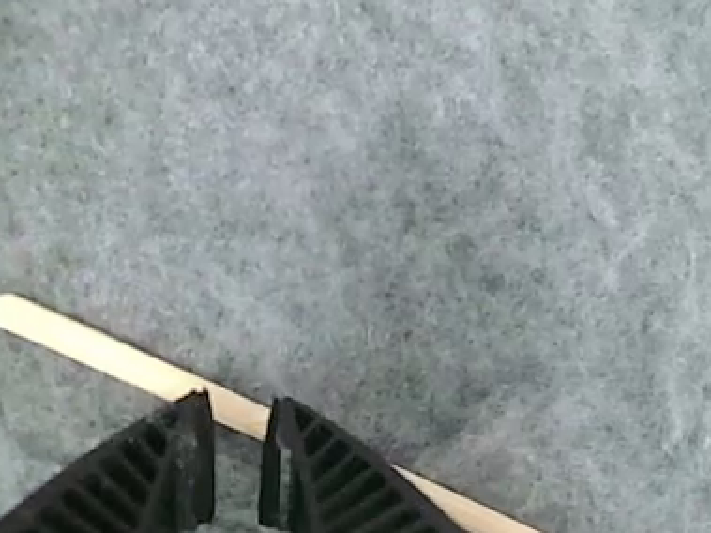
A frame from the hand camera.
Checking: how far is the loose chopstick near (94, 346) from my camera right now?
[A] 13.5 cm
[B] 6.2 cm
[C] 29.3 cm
A
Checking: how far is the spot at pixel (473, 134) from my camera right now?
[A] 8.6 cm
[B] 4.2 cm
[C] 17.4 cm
C
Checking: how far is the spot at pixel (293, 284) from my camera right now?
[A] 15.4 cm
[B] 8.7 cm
A
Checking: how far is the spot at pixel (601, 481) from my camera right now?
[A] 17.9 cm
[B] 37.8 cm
A
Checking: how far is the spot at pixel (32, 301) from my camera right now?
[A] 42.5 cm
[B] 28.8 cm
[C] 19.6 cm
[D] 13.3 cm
D
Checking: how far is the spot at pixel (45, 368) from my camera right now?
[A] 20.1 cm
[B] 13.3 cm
B
